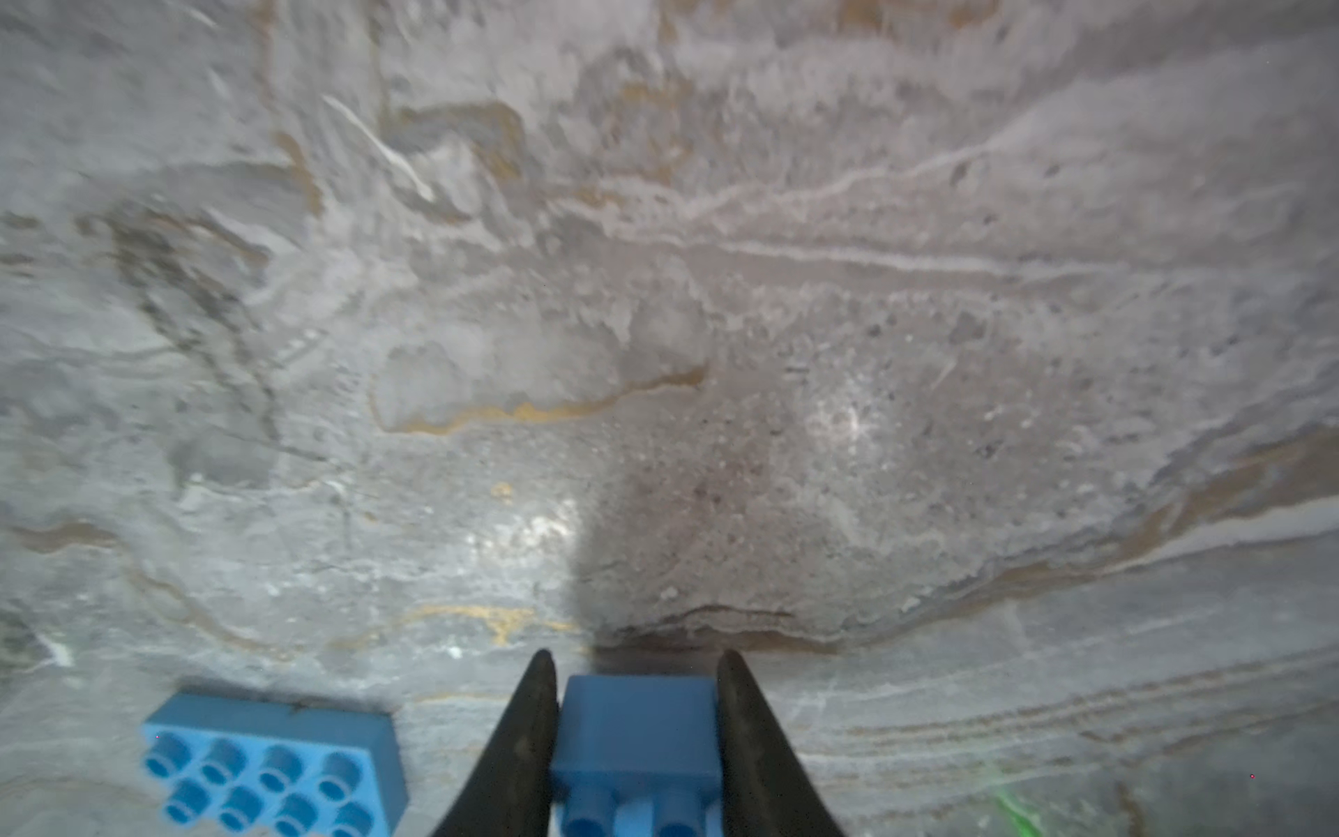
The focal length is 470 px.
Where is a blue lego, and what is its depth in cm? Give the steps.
Position in the image: (290, 768)
Edge pixels: (145, 756), (404, 784)
Apparent size = √((404 − 145)² + (784 − 756)²) = 261 px
Real size ≈ 6.8 cm
Depth = focal length × real size ÷ apparent size = 470 × 6.8 ÷ 261 = 12.2 cm
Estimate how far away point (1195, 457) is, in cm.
8.4
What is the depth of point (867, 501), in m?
0.094
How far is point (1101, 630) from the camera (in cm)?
9.6
